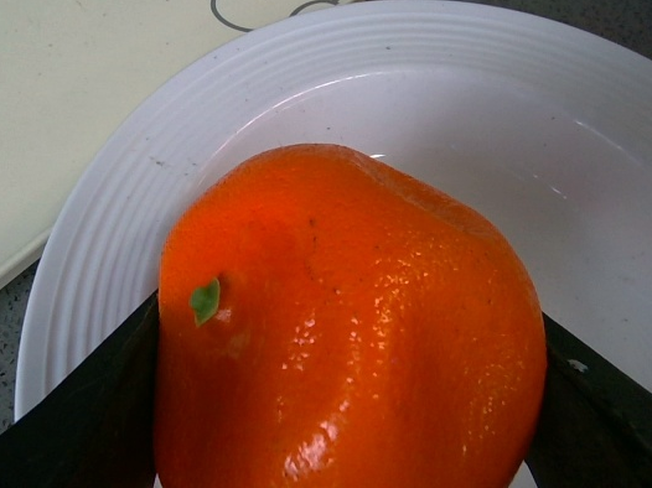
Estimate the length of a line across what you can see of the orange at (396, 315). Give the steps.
True size ≈ 6.2 cm
Edge pixels: (160, 315), (541, 315)
Size in pixels = 541 - 160 = 381 px
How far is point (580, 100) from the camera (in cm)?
15.6
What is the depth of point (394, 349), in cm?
6.7
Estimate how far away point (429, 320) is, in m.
0.070
